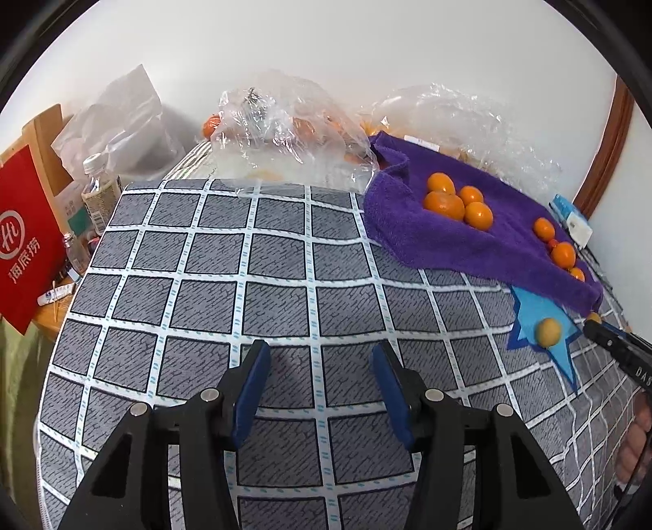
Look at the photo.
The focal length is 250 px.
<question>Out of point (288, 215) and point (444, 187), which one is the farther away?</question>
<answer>point (444, 187)</answer>
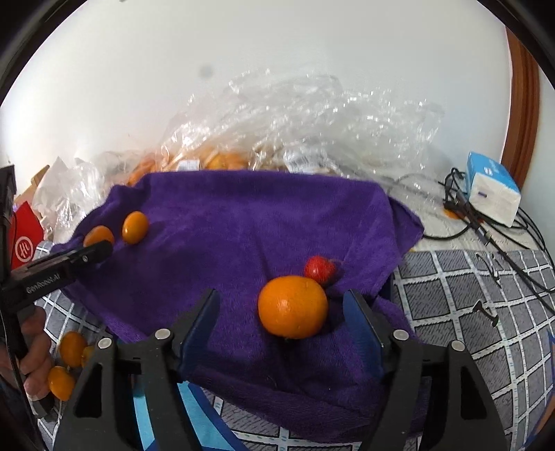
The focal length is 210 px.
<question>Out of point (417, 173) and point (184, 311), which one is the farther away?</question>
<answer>point (417, 173)</answer>
